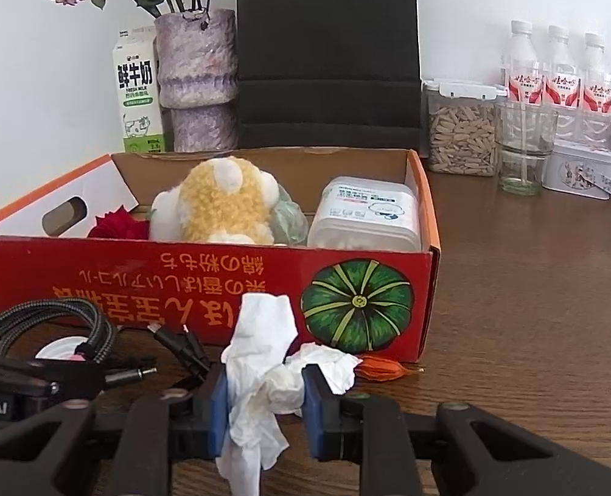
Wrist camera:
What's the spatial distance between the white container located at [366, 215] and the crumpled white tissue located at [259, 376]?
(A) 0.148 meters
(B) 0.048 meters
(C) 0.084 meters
(A) 0.148 meters
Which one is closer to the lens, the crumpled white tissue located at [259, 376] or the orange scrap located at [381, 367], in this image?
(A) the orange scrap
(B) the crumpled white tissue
(B) the crumpled white tissue
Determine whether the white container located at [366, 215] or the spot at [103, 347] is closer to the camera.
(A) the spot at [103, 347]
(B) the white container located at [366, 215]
(A) the spot at [103, 347]
